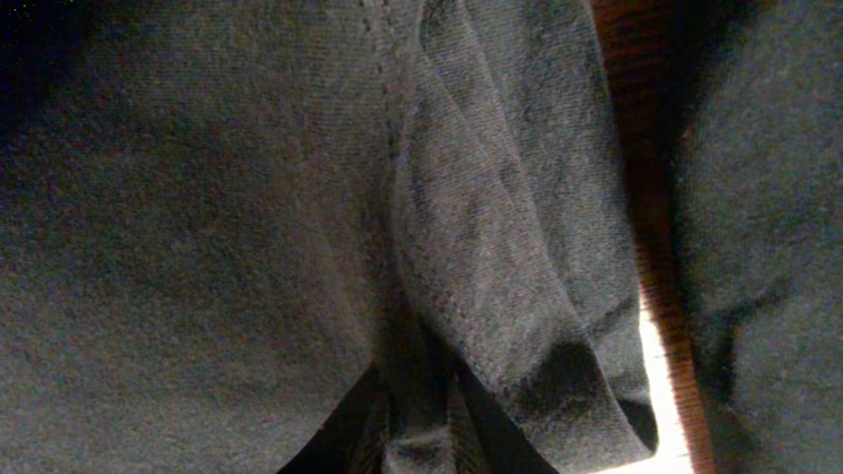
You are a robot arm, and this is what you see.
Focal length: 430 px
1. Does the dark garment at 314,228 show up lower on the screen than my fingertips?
no
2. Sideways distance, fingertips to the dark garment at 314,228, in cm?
left by 2.1 cm
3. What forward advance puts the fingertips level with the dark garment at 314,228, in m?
0.008 m
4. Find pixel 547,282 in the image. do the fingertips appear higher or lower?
lower
